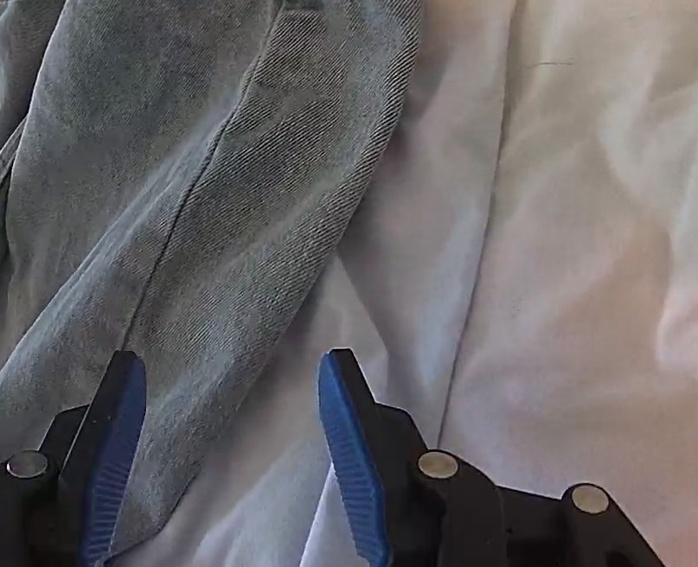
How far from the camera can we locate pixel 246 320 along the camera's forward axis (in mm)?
159

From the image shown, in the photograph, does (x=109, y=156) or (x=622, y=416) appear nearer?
(x=622, y=416)

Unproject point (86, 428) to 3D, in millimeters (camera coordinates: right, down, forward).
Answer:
(-45, 27, 84)

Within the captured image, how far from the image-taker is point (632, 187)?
0.406 feet

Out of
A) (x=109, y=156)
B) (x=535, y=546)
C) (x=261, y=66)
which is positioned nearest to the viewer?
(x=535, y=546)

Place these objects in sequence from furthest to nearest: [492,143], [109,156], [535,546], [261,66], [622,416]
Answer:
1. [109,156]
2. [261,66]
3. [492,143]
4. [622,416]
5. [535,546]

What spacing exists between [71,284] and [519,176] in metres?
0.17

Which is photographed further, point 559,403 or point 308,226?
point 308,226

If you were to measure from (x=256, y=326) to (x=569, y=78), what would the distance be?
11.8cm

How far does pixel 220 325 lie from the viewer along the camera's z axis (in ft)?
0.53

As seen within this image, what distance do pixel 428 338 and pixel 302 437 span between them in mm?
46

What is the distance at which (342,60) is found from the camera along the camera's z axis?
0.16 metres

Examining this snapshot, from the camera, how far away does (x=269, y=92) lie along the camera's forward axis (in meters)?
0.17

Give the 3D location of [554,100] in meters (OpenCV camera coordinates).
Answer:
(0.061, -0.049, 0.138)

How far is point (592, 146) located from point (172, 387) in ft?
0.49

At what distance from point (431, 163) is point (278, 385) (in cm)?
8.1

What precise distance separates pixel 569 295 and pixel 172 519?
0.466ft

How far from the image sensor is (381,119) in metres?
0.15

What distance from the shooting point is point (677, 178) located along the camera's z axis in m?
0.12

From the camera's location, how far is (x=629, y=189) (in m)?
0.12

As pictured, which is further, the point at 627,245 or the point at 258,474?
the point at 258,474

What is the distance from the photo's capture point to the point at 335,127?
16.3 cm

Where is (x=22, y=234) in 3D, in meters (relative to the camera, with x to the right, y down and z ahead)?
(-0.168, -0.023, 0.237)
